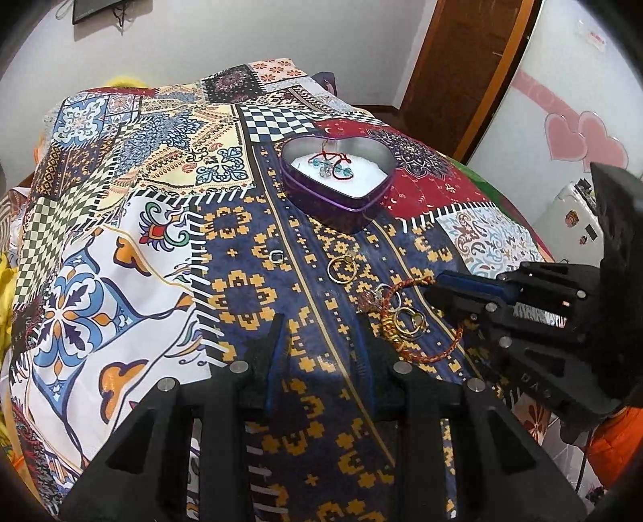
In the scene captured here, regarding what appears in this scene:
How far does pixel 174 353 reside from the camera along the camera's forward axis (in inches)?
3.87

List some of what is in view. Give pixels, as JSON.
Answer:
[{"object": "wooden door", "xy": [462, 60]}]

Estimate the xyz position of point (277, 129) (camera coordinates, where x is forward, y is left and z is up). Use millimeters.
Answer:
(269, 56, 158)

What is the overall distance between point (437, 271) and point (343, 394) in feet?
0.362

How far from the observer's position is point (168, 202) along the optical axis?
17.4 cm

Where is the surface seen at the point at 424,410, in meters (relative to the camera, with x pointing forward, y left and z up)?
(0.057, -0.029, -0.043)

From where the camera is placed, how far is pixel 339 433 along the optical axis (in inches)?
3.89

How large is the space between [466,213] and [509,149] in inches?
39.46

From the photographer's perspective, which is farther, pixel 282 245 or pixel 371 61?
pixel 371 61

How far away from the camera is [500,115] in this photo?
2.451 ft

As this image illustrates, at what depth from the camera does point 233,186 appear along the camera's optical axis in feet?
0.687

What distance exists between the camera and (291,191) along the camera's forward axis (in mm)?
191

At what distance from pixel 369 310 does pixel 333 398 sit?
0.059m

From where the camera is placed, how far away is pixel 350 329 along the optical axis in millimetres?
141

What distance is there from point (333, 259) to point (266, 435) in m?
0.118

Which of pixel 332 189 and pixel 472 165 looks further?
pixel 472 165

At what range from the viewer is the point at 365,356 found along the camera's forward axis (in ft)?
0.296

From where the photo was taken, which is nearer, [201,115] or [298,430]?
[298,430]
